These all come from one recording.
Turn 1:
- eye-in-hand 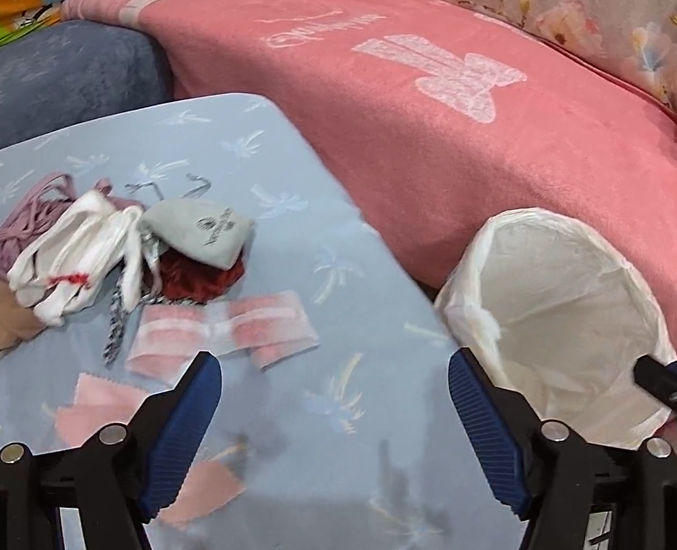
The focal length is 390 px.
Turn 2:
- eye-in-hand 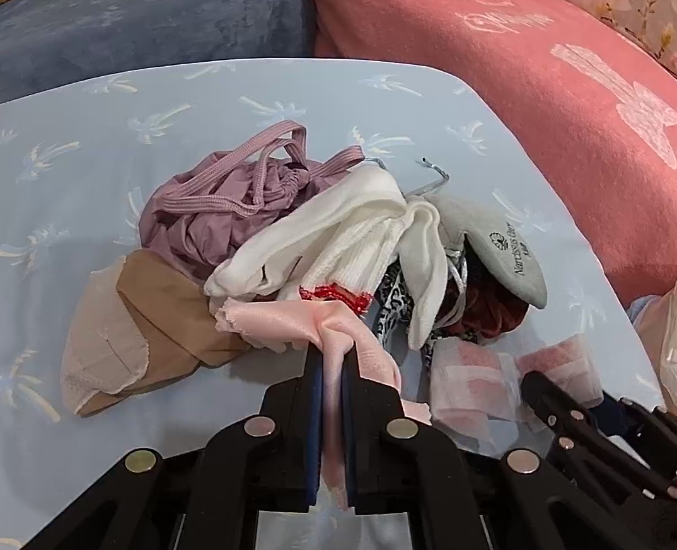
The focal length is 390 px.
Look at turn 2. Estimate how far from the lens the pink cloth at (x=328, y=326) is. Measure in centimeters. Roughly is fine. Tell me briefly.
12 cm from the camera.

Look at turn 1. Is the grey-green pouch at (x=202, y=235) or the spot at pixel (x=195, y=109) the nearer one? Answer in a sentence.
That's the grey-green pouch at (x=202, y=235).

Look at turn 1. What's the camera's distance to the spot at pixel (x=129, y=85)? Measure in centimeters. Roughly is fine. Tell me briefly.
Somewhere near 58 cm.

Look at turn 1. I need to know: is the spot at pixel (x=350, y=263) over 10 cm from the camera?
Yep.

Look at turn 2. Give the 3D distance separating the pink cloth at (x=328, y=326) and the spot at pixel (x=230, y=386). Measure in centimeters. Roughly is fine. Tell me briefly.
Just about 8 cm.

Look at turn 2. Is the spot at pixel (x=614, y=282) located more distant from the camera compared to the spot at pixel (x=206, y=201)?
Yep.

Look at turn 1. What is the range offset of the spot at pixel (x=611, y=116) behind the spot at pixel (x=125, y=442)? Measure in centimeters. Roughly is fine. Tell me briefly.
46 cm more distance.

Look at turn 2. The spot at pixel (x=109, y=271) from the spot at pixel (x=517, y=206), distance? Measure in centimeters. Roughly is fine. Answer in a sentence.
The distance is about 27 cm.

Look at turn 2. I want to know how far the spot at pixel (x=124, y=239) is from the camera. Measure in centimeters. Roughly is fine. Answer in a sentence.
The camera is 20 cm from the spot at pixel (x=124, y=239).

